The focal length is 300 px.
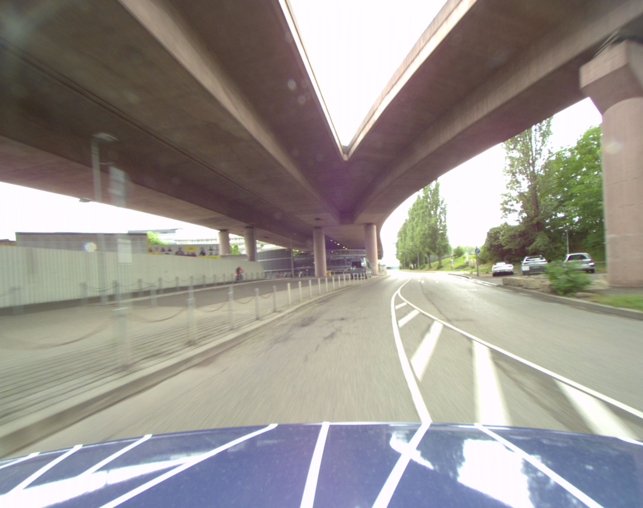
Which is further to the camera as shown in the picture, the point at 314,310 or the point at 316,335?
the point at 314,310

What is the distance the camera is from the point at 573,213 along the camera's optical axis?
28689mm

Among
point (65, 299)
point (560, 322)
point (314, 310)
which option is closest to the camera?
point (560, 322)

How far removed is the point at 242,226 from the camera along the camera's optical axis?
1959 inches

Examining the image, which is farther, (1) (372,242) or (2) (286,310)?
(1) (372,242)

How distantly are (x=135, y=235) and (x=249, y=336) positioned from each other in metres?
21.0

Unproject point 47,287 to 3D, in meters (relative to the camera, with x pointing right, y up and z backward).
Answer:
(-12.63, -1.60, -13.82)

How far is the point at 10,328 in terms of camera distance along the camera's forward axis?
8024 millimetres

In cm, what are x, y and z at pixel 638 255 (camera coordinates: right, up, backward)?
(1241, -7, -1140)

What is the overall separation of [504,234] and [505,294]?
1221 inches

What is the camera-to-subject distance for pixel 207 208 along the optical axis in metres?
37.0

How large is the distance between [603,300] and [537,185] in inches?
1258

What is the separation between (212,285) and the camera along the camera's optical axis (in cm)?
2565

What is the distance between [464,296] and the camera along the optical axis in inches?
550

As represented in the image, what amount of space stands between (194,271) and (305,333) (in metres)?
20.9

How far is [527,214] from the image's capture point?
33838mm

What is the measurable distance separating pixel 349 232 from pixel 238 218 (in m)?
27.5

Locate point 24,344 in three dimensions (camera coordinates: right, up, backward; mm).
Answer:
(-6393, -1962, -6385)

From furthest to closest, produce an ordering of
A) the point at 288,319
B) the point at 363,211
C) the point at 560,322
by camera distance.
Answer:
the point at 363,211 > the point at 288,319 > the point at 560,322

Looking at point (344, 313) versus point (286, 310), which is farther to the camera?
point (286, 310)

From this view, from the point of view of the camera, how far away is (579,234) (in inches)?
1400

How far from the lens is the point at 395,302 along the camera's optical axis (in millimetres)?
12661

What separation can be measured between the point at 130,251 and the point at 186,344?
20.7 meters
